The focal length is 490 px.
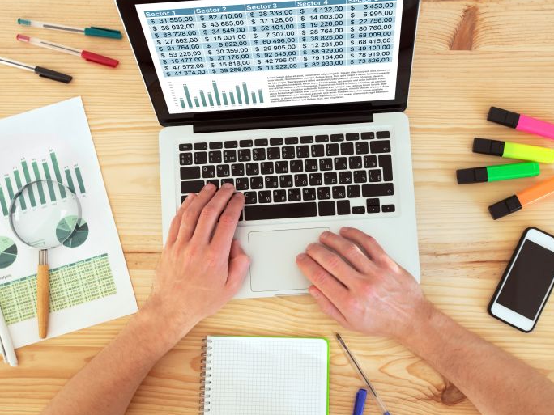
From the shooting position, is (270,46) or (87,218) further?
(87,218)

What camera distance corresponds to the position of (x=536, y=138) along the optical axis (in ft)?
3.00

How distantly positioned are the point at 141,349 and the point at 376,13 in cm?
70

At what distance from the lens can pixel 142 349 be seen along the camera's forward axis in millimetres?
893

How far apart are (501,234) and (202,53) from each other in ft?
2.06

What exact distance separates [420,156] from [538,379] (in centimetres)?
43

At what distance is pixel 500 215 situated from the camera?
886 mm

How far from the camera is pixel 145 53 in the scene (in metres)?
0.83

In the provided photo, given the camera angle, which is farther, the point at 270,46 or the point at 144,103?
the point at 144,103

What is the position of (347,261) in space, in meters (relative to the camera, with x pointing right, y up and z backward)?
(0.13, -0.10, -0.88)

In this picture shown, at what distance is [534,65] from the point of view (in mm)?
925

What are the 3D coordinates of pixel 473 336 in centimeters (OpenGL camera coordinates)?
(35, -23, -86)

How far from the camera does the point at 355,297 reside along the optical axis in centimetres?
86

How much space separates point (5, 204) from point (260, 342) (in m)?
0.56

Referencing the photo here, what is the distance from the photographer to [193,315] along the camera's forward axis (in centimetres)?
89

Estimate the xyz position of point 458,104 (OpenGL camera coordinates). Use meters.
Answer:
(0.35, 0.20, -0.93)

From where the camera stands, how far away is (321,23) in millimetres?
781

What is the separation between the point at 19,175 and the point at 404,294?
765mm

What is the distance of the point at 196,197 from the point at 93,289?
0.88 ft

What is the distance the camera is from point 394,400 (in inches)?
35.0
